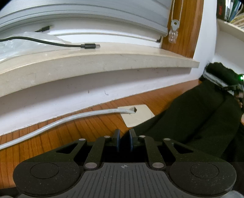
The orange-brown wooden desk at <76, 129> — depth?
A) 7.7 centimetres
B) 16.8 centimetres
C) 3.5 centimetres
B
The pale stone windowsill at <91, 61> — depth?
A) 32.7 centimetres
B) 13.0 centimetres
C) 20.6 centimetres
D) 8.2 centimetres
B
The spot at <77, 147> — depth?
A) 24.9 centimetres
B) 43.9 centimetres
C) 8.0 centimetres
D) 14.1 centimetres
C
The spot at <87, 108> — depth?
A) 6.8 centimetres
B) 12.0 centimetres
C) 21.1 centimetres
C
